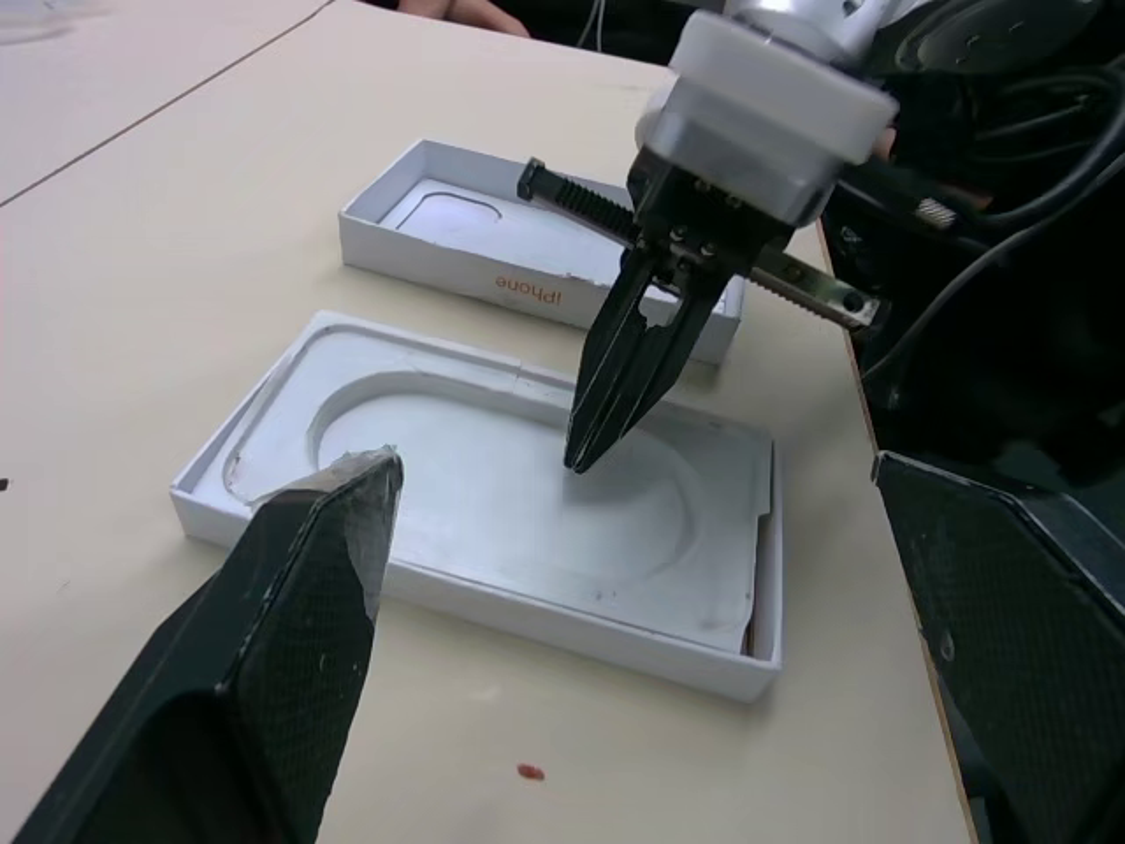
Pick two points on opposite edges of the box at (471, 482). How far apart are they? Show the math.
Actual size ≈ 18.5 cm
Endpoints: (234, 413), (782, 574)
Apparent size = √((782 − 234)² + (574 − 413)²) = 571 px
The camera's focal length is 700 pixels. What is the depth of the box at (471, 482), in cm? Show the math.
Distance = focal length × actual size / apparent size = 700 × 18.5 / 571 = 22.7 cm
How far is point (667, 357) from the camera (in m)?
0.228
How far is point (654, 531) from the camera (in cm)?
23.2
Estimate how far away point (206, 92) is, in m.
0.442
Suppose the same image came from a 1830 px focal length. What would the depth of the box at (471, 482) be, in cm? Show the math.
Distance = focal length × actual size / apparent size = 1830 × 18.5 / 571 = 59.3 cm
